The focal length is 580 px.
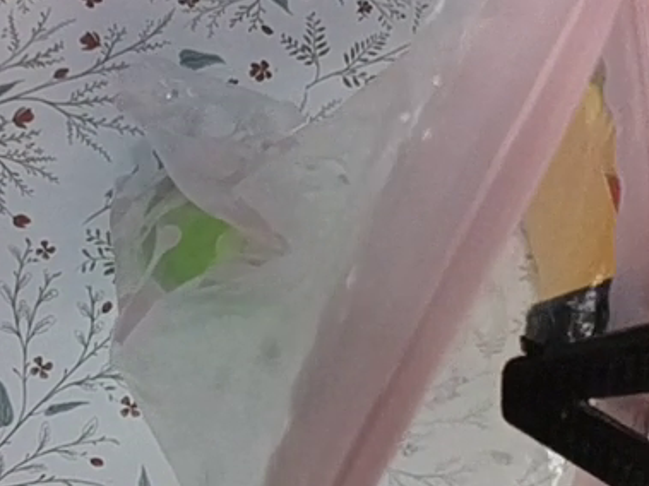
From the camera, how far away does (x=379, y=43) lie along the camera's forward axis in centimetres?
43.9

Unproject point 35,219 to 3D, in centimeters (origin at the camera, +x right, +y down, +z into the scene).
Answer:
(-18.7, -1.6, 34.7)

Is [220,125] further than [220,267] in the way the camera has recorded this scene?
Yes

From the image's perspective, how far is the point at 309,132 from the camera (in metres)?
0.40

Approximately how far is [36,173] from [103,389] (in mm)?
149

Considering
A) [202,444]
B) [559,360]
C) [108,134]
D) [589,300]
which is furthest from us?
[108,134]

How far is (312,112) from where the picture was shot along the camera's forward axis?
16.09 inches

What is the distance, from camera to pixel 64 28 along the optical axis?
37.9cm

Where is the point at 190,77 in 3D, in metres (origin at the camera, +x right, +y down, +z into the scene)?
(-0.093, -0.117, 0.394)

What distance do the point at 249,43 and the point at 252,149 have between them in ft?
0.30

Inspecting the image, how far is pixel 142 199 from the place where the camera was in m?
0.36

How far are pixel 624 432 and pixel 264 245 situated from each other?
0.925 ft

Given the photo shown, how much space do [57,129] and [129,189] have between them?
0.07 metres

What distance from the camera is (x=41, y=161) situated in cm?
35.6

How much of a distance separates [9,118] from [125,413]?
21.5 cm

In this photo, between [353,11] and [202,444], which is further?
[353,11]

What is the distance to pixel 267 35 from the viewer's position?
416 millimetres

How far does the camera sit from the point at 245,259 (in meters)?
0.36

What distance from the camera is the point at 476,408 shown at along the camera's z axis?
38.7cm

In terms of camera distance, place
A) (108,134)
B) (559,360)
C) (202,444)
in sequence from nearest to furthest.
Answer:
1. (559,360)
2. (202,444)
3. (108,134)

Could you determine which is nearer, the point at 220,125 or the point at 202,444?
the point at 202,444

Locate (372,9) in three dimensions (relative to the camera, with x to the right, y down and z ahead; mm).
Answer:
(40, -188, 445)

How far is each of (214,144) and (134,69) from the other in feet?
0.28
